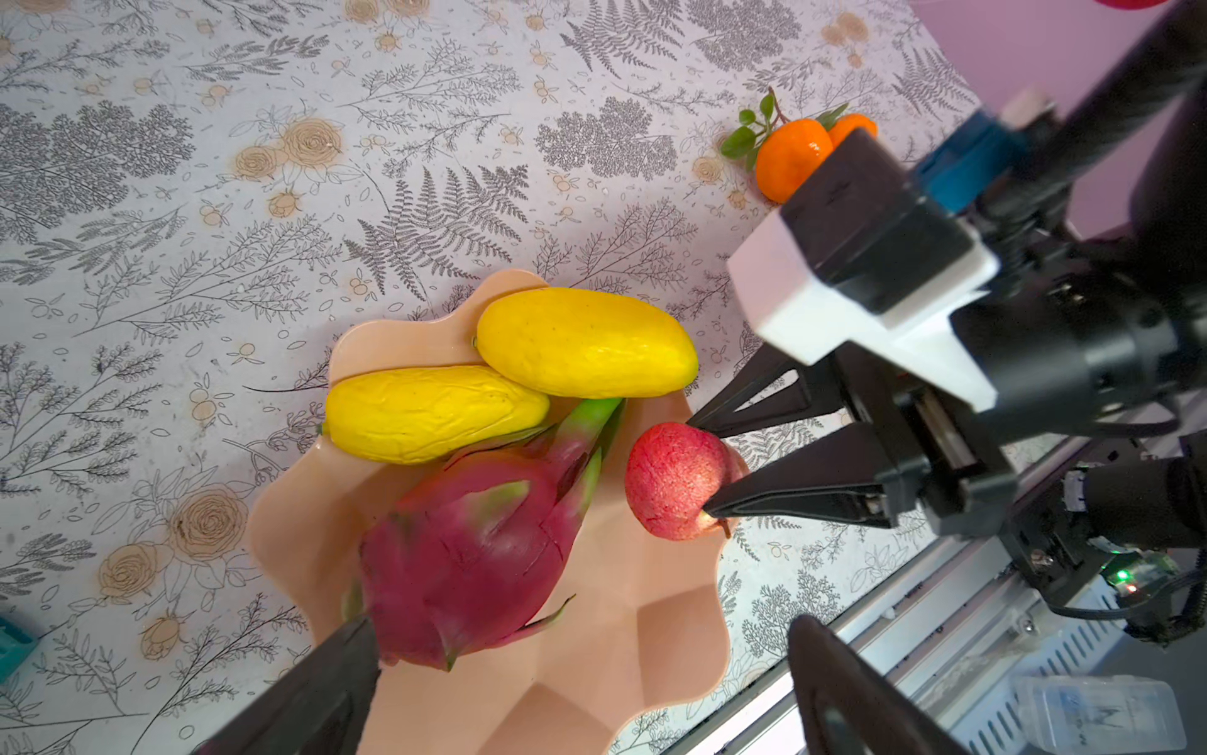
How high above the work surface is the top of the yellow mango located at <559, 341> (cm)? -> ~8.8 cm
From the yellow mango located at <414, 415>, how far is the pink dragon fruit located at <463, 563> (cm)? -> ~7.6 cm
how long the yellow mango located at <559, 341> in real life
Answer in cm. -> ~12.1 cm
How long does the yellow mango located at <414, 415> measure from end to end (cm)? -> ~11.5 cm
